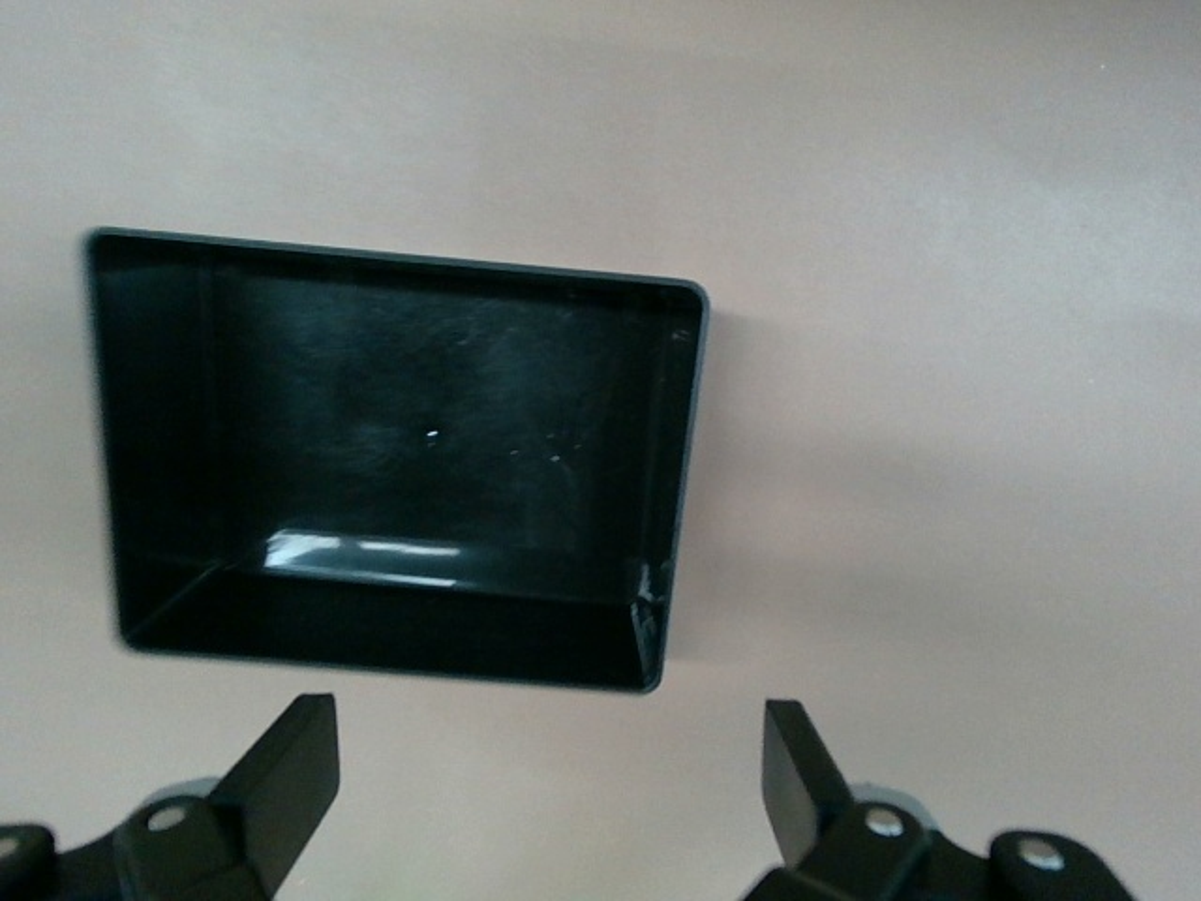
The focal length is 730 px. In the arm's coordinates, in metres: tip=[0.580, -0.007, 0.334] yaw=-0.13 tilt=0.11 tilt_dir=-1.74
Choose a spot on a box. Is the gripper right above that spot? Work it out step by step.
Box: at (678, 453)
Spot straight below the gripper: (586, 429)
Offset right in the picture ≈ 0.055 m
Offset up in the picture ≈ -0.001 m
Picture right, in the arm's axes = (cos(yaw), sin(yaw)) = (cos(-0.13), sin(-0.13)) = (0.992, -0.130)
Picture up, in the arm's axes = (-sin(yaw), cos(yaw)) = (0.130, 0.992)
Move = offset right · picture right + offset up · picture up = 0.055 · (0.992, -0.130) + (-0.001) · (0.130, 0.992) = (0.054, -0.008) m
Goal = tip + move = (0.580, -0.007) + (0.054, -0.008) = (0.634, -0.015) m
Distance to move = √(0.054² + (-0.008)²) = 0.055 m
Lined up (within 0.02 m)? 0.055 ≥ 0.02, so no
